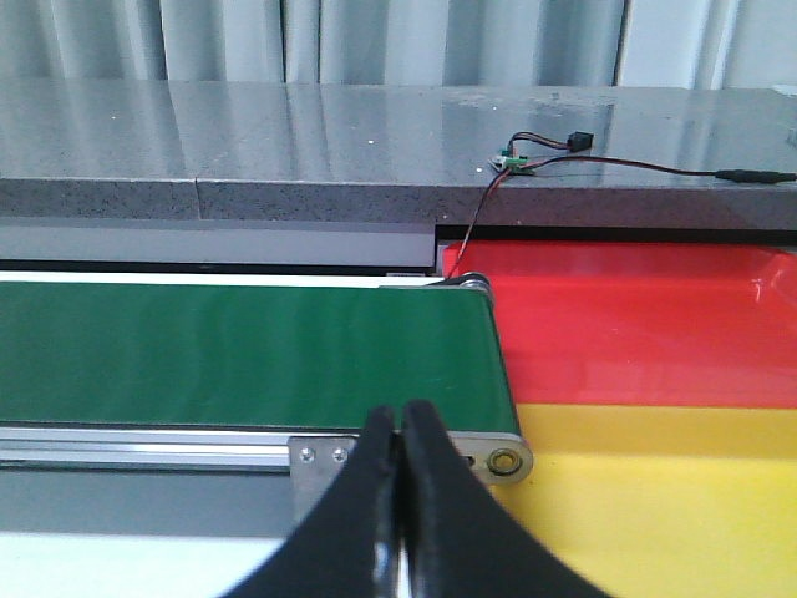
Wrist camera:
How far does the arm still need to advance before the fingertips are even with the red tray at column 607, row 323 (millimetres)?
Around 374 millimetres forward.

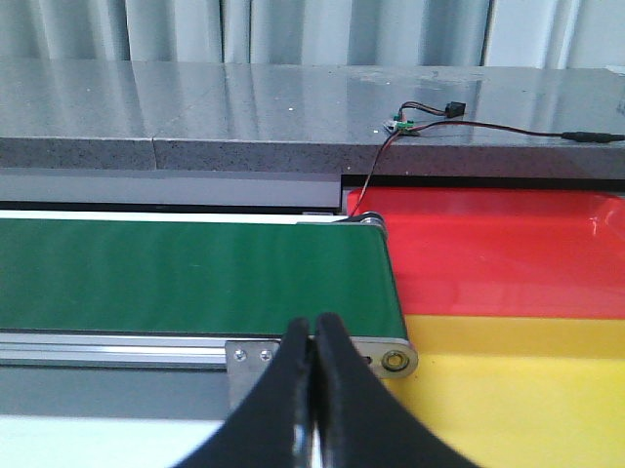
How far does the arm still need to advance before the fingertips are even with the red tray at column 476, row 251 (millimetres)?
Around 375 millimetres forward.

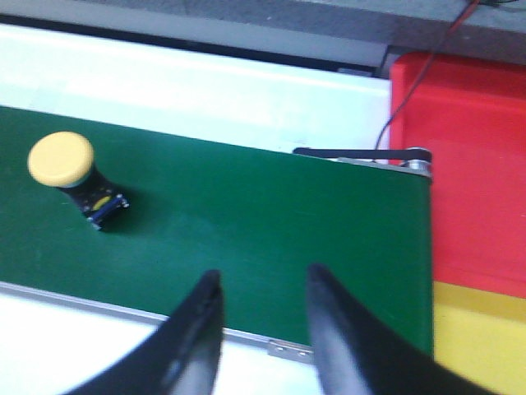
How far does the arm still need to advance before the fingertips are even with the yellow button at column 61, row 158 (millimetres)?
Around 142 millimetres forward.

